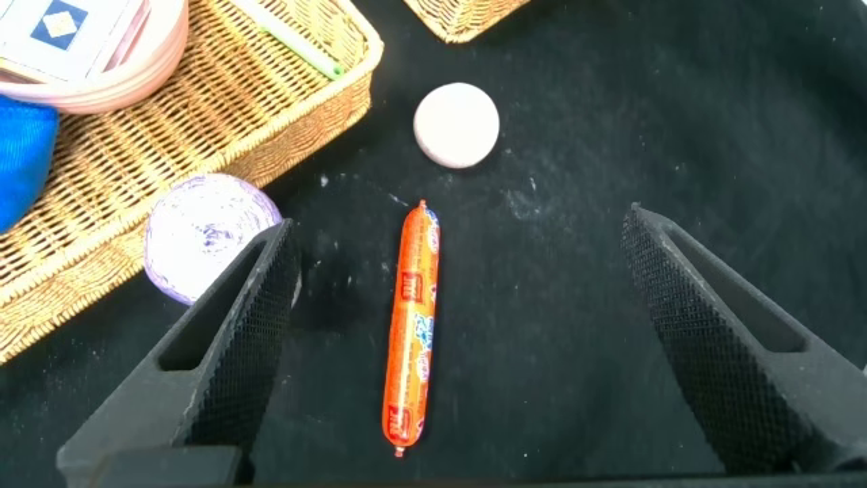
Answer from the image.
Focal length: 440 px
[request] Determine the length of the orange plastic-wrapped sausage at (404, 401).
1) 14.7 in
2) 6.9 in
3) 1.5 in
4) 3.3 in
[reply] 2) 6.9 in
[request] How far back from the lens is the orange plastic-wrapped sausage at (404, 401)?
1) 3.9 in
2) 6.6 in
3) 11.1 in
[reply] 3) 11.1 in
[request] How much jaw opening does the orange plastic-wrapped sausage at (404, 401) require?
1) 0.6 in
2) 1.1 in
[reply] 2) 1.1 in
